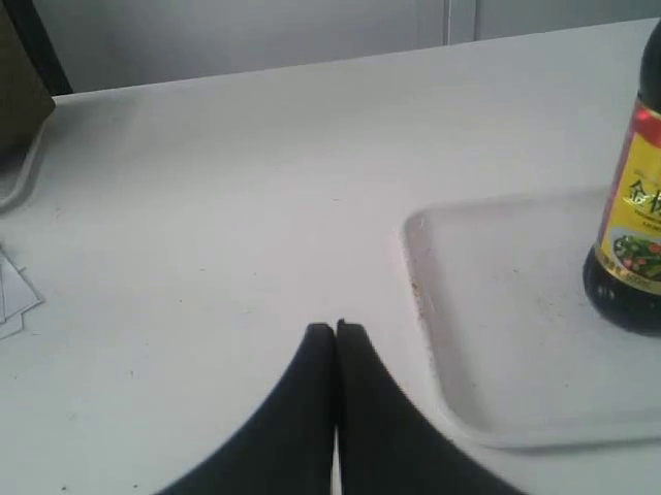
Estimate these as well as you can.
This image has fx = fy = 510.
point 508,382 observed depth (centimetres)	27.5
spatial distance point 326,103 to point 107,69 (centimetres)	71.2
tray (x, y)	497,340
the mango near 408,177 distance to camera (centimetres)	Not visible.
